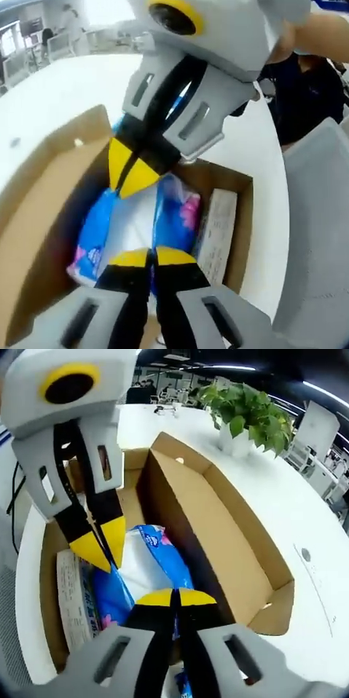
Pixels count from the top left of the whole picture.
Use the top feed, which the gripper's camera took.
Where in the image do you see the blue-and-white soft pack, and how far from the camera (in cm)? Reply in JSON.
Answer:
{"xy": [131, 222], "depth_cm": 16.7}

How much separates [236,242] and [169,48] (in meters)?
0.17

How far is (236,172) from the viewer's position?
15.4 centimetres

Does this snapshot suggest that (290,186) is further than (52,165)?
Yes

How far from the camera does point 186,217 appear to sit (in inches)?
6.34

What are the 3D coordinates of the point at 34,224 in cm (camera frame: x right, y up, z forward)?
(-13.7, -5.1, 11.5)

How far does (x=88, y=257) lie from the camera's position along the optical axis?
0.11 m

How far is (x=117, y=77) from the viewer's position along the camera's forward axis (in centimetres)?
46.2

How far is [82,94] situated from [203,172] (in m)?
0.43

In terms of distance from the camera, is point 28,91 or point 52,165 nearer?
point 52,165

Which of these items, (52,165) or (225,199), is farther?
(52,165)

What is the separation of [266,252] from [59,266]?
25.9 centimetres

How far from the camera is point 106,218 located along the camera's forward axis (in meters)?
0.13

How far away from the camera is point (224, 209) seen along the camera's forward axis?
157 mm

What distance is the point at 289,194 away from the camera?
29.0 cm

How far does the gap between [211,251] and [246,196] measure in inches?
2.47

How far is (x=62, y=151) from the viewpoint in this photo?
0.22 metres

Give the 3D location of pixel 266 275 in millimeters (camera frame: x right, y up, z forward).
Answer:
(134, -138, 175)
